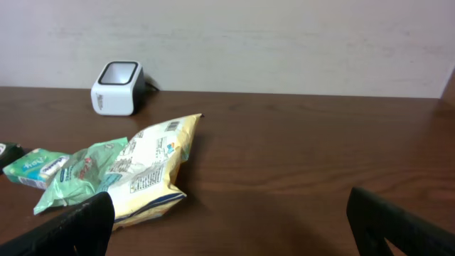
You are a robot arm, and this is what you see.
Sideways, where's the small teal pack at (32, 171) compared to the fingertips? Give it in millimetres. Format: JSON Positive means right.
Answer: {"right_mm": -260}
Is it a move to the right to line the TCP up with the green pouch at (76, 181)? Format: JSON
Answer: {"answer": false}
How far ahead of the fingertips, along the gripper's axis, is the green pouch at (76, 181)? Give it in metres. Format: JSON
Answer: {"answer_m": 0.151}
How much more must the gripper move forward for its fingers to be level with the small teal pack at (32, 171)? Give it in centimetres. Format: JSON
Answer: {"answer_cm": 18.1}
